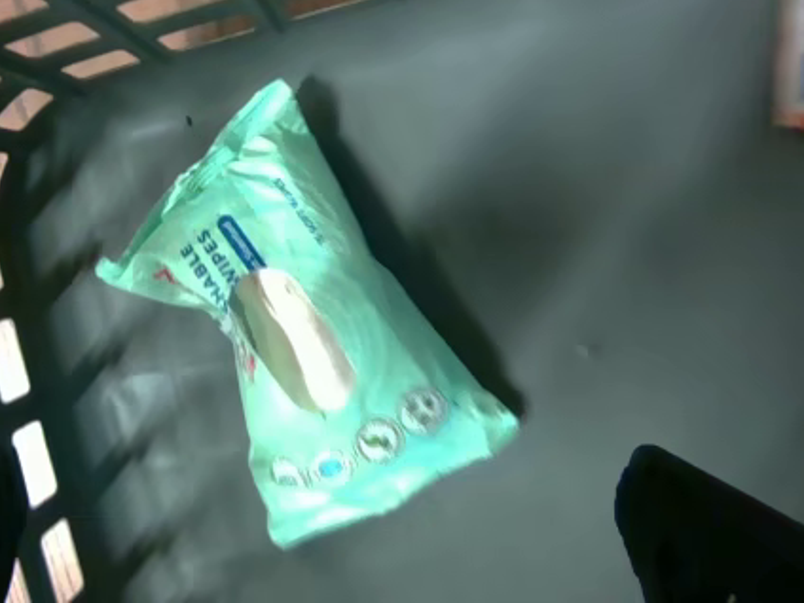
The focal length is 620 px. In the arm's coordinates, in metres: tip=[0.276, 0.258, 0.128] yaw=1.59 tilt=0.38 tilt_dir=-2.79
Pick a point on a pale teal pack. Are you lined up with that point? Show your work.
Pale teal pack: pixel (249, 215)
Where the gripper would land: (348, 364)
Error right in the image ≈ -0.028 m
Error up in the image ≈ 0.040 m
Image right, in the arm's axes = (cos(yaw), sin(yaw)) = (cos(1.59), sin(1.59)) = (-0.019, 1.000)
Image up, in the arm's axes = (-sin(yaw), cos(yaw)) = (-1.000, -0.019)
Move = error right * image right + error up * image up = -0.028 * (-0.019, 1.000) + 0.040 * (-1.000, -0.019) = (-0.039, -0.029) m
New position = tip + move = (0.276, 0.258) + (-0.039, -0.029) = (0.237, 0.229) m
Distance to move = sqrt((-0.039)^2 + (-0.029)^2) = 0.049 m
Lined up (within 0.02 m)? 0.049 >= 0.02, so no
